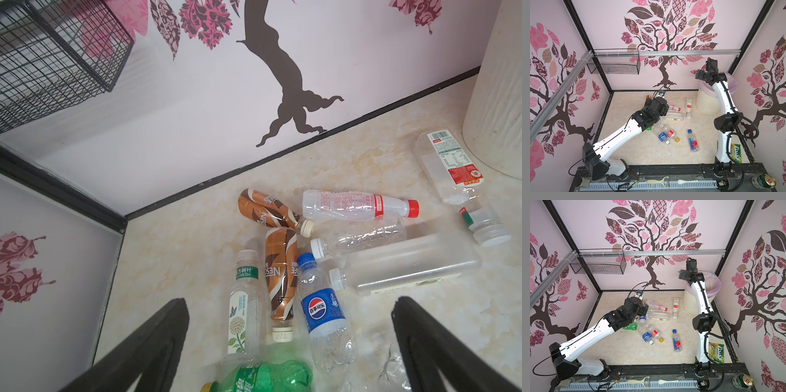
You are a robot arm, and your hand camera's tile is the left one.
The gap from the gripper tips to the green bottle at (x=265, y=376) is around 27.9 cm.
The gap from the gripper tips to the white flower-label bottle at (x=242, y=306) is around 28.9 cm.
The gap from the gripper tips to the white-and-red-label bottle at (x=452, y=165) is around 40.1 cm.
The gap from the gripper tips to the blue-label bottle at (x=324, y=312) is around 25.1 cm.
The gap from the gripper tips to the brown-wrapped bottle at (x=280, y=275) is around 27.9 cm.
